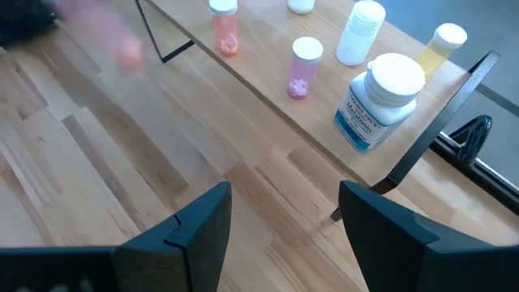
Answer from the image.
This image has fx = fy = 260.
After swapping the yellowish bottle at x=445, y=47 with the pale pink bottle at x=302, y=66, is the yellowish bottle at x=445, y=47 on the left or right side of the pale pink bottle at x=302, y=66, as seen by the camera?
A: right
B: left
B
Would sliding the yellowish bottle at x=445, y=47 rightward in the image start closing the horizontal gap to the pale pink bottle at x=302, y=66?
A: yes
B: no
B
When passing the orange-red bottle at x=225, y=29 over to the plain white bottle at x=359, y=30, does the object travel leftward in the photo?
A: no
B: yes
A
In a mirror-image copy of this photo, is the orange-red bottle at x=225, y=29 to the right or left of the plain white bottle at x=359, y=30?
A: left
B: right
B
